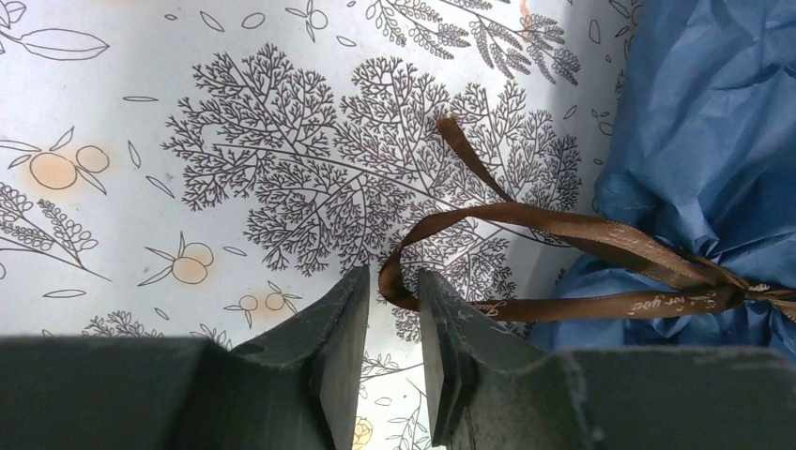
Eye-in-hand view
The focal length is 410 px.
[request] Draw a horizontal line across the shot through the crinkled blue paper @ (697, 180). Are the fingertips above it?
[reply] No.
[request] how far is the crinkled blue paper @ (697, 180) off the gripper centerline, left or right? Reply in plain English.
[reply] Measured sideways from the fingers, the position of the crinkled blue paper @ (697, 180) is 0.091 metres to the right.
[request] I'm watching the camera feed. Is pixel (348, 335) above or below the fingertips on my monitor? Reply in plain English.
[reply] In the image, pixel (348, 335) is below the fingertips.
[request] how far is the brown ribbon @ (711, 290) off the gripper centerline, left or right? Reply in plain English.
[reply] Measured sideways from the fingers, the position of the brown ribbon @ (711, 290) is 0.105 metres to the right.
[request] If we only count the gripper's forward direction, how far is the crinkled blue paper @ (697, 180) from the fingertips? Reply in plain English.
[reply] In the pointing direction, the distance still to close between the jaws and the crinkled blue paper @ (697, 180) is 0.006 metres.
